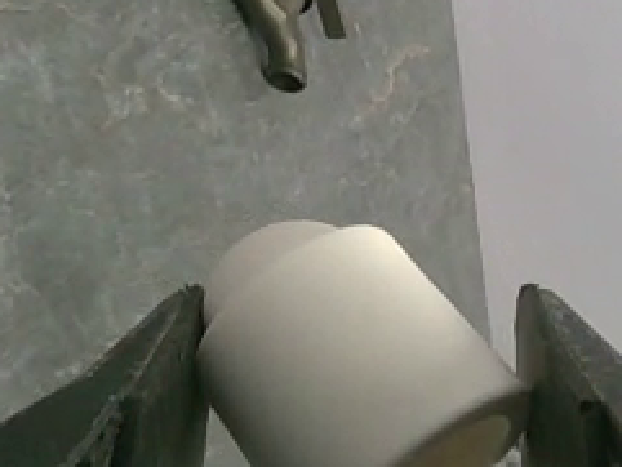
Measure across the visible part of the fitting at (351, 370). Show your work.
Actual size ≈ 3.3 cm
Edges: (245, 456), (445, 296)
Apparent size = √((445 − 245)² + (456 − 296)²) = 256 px
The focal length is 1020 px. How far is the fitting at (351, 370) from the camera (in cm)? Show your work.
Distance from the camera = focal length × actual size ÷ apparent size = 1020 × 3.3 ÷ 256 = 13.1 cm
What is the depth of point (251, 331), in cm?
12.9
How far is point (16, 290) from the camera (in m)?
0.30
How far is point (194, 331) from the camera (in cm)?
13.5
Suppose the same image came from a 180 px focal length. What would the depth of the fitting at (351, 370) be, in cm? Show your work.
Distance from the camera = focal length × actual size ÷ apparent size = 180 × 3.3 ÷ 256 = 2.3 cm
